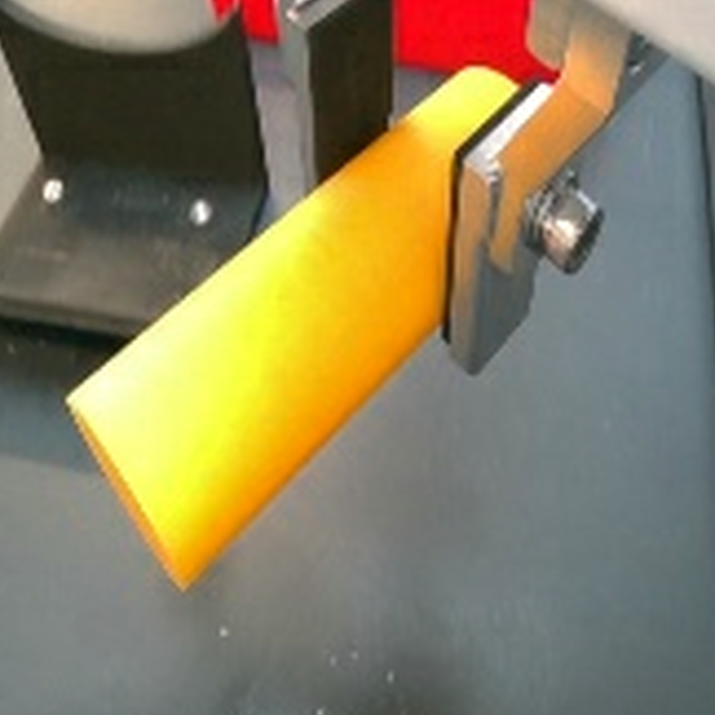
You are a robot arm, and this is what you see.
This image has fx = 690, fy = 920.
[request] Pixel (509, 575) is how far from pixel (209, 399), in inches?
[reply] 6.0
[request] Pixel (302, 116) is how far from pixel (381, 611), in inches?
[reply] 5.3
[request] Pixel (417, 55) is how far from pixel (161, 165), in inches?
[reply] 5.7
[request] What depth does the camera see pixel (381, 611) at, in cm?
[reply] 23.4
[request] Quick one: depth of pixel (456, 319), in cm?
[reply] 14.0
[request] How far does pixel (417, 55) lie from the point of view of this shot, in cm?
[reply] 38.0
